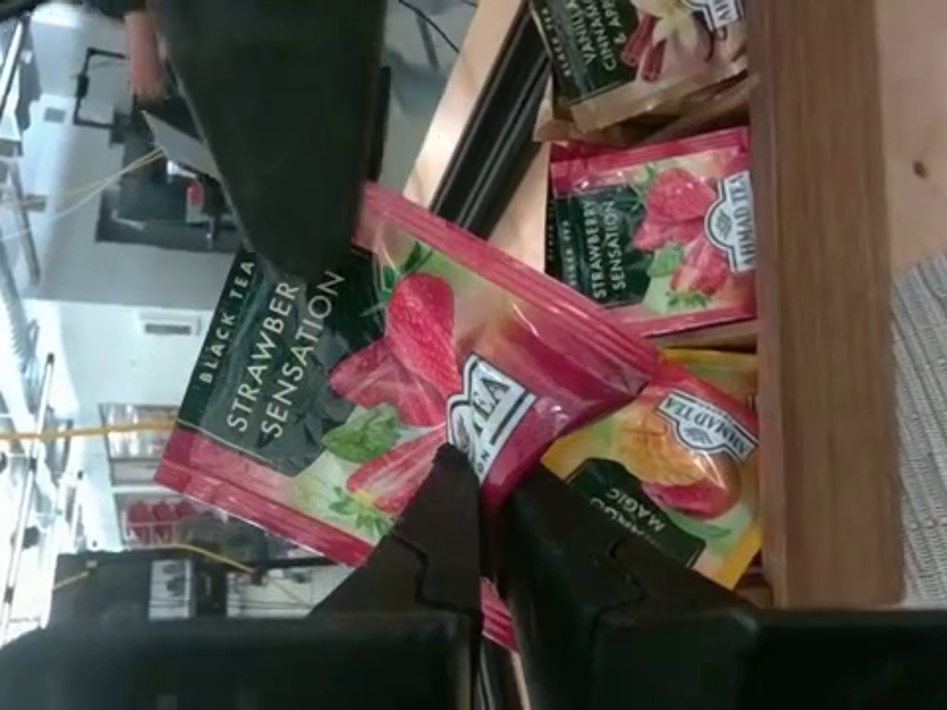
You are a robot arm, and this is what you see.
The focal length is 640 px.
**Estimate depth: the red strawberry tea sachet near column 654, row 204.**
roughly 22.2 centimetres

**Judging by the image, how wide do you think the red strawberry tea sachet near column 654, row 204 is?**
roughly 6.3 centimetres

